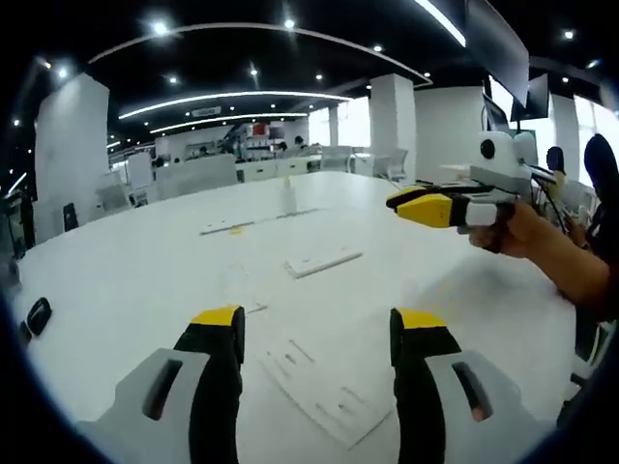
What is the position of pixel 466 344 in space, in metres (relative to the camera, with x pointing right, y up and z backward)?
(0.141, -0.109, -0.128)

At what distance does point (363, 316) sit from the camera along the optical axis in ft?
0.629

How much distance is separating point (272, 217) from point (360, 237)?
0.797 ft

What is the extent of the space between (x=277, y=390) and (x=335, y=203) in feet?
1.716

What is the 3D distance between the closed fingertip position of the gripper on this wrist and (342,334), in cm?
7.4

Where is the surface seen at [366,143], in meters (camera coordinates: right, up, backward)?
(1.463, 2.407, -5.432)

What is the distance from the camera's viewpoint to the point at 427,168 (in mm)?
4651

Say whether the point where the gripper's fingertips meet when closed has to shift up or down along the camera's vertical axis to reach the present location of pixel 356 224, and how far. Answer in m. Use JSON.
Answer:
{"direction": "up", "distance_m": 0.056}

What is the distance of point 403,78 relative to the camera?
3.705 m

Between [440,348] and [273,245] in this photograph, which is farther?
[273,245]

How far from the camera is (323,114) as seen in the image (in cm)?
589.5

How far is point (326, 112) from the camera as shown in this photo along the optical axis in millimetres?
5898

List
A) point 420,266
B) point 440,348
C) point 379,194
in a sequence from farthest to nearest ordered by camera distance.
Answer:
point 379,194, point 420,266, point 440,348

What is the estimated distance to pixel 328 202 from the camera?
609 millimetres

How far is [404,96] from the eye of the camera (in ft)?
12.637

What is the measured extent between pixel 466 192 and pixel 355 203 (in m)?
0.410

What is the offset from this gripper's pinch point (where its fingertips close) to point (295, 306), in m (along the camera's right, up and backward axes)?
(-0.019, -0.037, -0.089)

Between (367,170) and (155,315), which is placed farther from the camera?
(367,170)

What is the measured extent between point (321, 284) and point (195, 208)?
65.4 centimetres

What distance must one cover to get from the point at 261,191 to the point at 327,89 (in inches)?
216.84

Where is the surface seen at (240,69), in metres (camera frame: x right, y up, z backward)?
(-1.571, 3.330, -3.150)

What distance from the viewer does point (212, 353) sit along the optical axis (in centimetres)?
6.2

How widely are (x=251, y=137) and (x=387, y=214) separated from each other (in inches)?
243.11

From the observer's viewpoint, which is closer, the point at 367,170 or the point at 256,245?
the point at 256,245

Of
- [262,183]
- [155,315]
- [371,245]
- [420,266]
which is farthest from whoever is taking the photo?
[262,183]

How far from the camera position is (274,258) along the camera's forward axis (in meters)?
0.319

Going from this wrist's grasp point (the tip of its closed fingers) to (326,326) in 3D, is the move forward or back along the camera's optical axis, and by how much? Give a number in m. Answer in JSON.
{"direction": "forward", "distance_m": 0.060}
